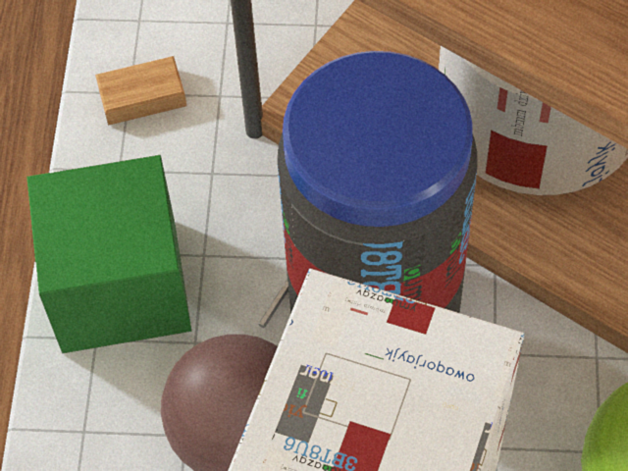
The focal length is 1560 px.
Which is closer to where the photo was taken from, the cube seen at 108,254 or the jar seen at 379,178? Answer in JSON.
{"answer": "jar"}
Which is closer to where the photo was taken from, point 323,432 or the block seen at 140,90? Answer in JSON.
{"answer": "point 323,432"}
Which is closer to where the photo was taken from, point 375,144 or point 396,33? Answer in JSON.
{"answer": "point 375,144"}
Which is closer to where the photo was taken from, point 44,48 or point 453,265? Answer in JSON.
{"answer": "point 453,265"}
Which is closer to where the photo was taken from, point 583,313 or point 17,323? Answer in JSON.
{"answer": "point 583,313"}
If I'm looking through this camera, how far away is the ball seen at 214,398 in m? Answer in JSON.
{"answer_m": 0.568}
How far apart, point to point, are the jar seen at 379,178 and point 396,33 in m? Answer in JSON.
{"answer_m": 0.201}
